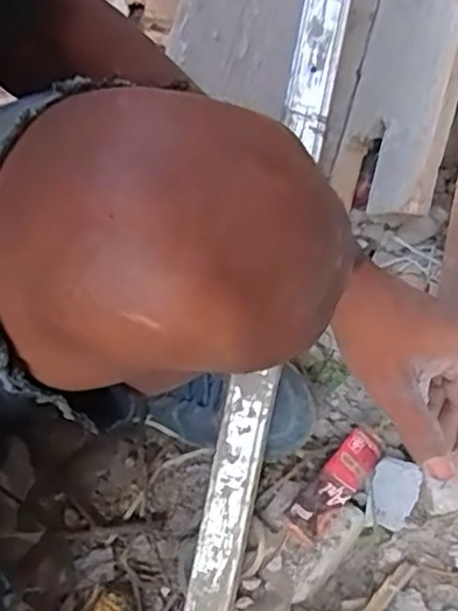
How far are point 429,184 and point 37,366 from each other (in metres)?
0.36

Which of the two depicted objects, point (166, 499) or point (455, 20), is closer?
point (455, 20)

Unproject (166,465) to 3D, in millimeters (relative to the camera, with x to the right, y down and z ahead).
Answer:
(-56, 145, 624)

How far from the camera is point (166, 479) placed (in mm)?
621

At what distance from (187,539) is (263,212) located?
0.45 meters

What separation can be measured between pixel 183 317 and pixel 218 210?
0.111 ft

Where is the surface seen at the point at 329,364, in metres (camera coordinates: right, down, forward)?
(0.092, 0.054, 0.625)

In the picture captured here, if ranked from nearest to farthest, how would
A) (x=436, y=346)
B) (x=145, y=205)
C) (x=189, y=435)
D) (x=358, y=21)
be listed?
(x=145, y=205) → (x=436, y=346) → (x=189, y=435) → (x=358, y=21)

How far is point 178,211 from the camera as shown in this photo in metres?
0.21

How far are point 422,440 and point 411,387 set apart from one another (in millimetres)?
29

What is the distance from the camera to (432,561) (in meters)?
0.58

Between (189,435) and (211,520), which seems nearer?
(211,520)

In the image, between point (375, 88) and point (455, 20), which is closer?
point (455, 20)

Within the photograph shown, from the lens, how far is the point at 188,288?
0.20 metres

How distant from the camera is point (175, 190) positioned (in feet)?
0.69

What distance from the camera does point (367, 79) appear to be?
2.092 feet

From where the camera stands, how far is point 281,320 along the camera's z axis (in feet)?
0.72

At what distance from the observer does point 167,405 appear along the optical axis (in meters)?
0.57

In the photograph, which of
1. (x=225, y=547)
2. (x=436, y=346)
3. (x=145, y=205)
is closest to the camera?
(x=145, y=205)

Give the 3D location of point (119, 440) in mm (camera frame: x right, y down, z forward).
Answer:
(-98, 122, 632)

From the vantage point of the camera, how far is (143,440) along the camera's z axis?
2.079ft

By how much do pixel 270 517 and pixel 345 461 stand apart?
8.0 cm

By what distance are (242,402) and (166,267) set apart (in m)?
0.34
